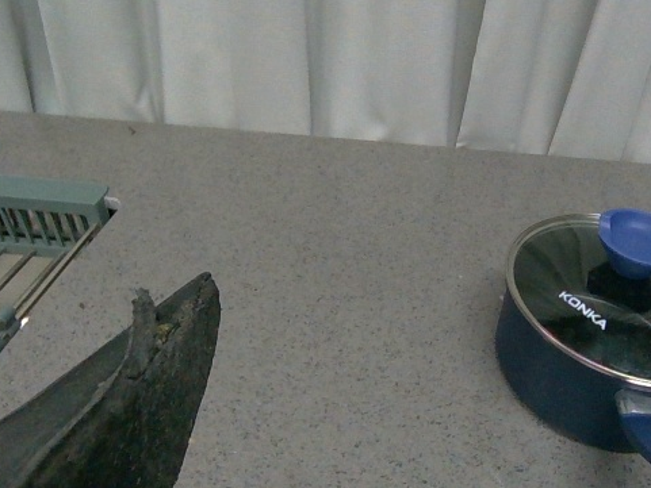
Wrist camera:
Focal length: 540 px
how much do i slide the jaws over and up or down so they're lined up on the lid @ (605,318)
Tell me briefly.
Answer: Translate 13 cm right and 18 cm down.
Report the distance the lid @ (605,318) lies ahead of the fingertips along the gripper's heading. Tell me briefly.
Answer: 19 cm ahead.
